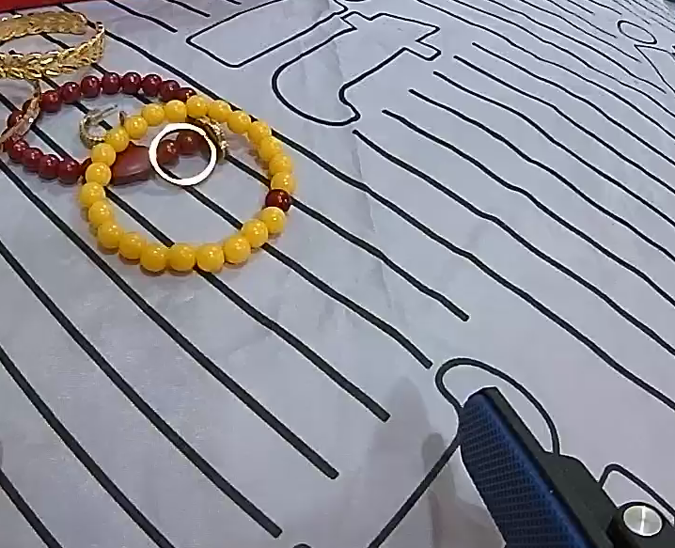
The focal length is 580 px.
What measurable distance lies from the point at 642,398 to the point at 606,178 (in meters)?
0.088

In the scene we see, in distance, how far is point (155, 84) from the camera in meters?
0.191

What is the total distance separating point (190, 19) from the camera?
0.226 meters

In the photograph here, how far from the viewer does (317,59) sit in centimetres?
21.8

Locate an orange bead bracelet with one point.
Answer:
[188, 191]

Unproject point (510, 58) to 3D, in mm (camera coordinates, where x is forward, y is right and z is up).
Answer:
(241, 81, 93)

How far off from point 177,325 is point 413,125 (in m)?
0.111

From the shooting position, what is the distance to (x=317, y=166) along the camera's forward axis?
0.596 ft

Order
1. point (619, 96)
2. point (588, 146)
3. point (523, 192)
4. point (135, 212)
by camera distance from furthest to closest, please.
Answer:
point (619, 96)
point (588, 146)
point (523, 192)
point (135, 212)

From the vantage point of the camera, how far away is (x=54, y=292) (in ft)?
0.462

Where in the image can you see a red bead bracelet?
[73, 134]

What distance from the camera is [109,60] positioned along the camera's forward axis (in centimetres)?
20.4

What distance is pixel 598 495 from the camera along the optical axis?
0.267 ft

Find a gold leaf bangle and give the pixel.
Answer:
(38, 45)

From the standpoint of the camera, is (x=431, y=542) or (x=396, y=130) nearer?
(x=431, y=542)

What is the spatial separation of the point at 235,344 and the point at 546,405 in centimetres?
8.1

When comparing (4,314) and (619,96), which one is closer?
(4,314)

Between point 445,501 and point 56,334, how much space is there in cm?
10.2

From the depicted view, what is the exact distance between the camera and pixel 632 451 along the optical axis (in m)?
0.136

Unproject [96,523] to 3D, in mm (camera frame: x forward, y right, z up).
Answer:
(108, -49, -54)
